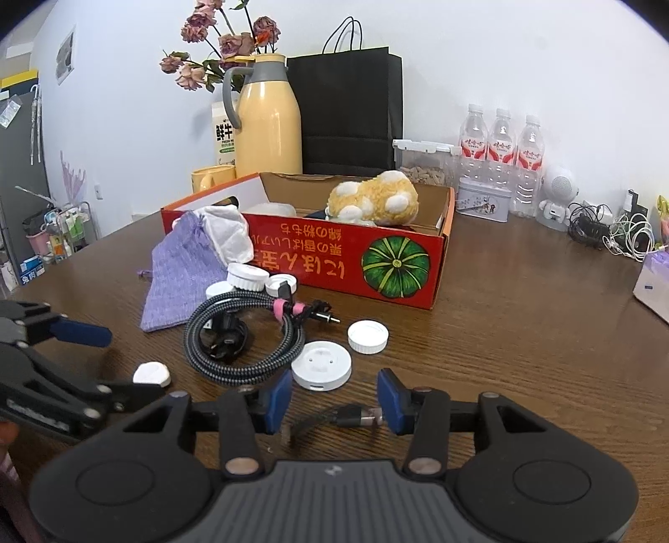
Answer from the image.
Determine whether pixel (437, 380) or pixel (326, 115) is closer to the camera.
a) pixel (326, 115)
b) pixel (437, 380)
b)
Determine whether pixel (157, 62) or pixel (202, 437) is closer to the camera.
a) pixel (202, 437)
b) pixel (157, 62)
a)
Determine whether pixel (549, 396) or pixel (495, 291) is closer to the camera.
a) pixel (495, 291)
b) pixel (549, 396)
b)
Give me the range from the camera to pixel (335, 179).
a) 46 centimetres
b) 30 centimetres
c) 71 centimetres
a)
